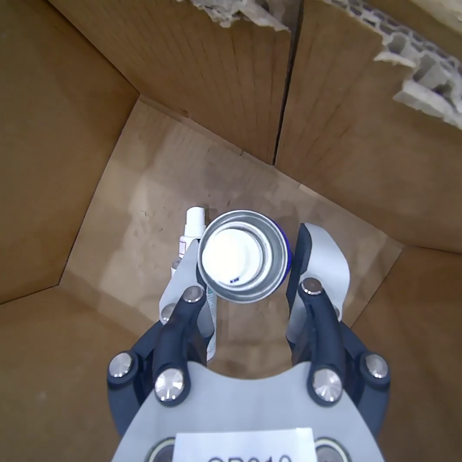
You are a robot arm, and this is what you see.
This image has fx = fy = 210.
<question>Subtracting the camera distance of the bottle seen at [194, 230] from that of the white cap seen at [232, 255], is the result positive or negative?</question>
<answer>negative</answer>
<question>Would it be correct to say the white cap seen at [232, 255] sits farther from the lens than the bottle seen at [194, 230]?</question>
<answer>no</answer>
